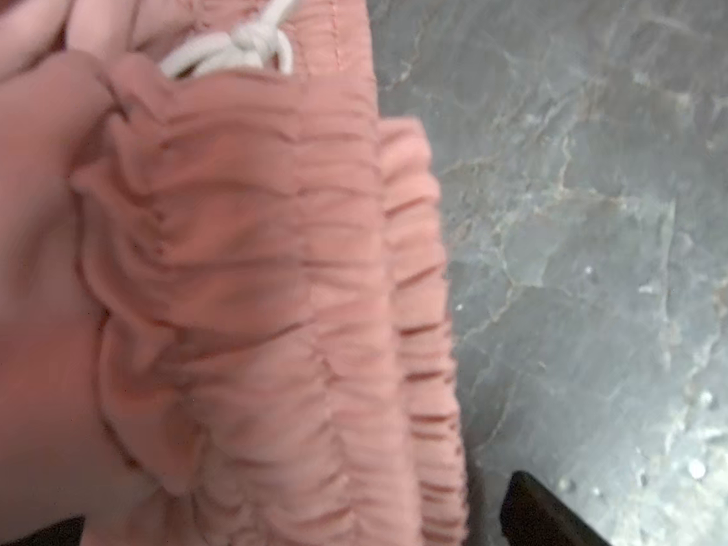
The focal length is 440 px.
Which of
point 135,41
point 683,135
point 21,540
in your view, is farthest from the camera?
point 683,135

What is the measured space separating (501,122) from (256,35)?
0.226 feet

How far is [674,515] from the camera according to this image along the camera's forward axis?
0.112 metres

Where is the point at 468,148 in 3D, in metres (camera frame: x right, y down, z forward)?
(0.028, -0.032, 0.125)

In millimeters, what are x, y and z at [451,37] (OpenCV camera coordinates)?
(24, -63, 128)

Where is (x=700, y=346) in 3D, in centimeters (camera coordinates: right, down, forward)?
(7.5, 1.5, 11.5)

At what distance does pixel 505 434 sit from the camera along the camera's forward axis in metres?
0.117

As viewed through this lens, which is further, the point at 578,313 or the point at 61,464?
the point at 578,313

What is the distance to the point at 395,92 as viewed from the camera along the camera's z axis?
0.421 ft

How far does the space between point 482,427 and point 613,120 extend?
0.080 m

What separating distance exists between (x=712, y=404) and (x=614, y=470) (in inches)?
0.98

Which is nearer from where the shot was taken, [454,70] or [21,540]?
[21,540]

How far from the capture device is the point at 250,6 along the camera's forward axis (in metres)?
0.115

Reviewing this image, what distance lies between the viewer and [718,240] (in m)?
0.116

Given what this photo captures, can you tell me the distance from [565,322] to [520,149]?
0.043 metres

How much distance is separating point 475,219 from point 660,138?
47 millimetres

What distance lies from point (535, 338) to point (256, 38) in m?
0.100

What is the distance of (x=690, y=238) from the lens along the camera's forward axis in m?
0.117

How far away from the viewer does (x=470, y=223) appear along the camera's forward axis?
12.3cm

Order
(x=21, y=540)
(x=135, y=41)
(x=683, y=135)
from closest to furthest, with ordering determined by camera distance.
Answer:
1. (x=21, y=540)
2. (x=135, y=41)
3. (x=683, y=135)

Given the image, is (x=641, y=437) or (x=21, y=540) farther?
(x=641, y=437)

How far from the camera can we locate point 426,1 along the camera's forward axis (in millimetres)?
130

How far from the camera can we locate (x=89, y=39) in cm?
9.0
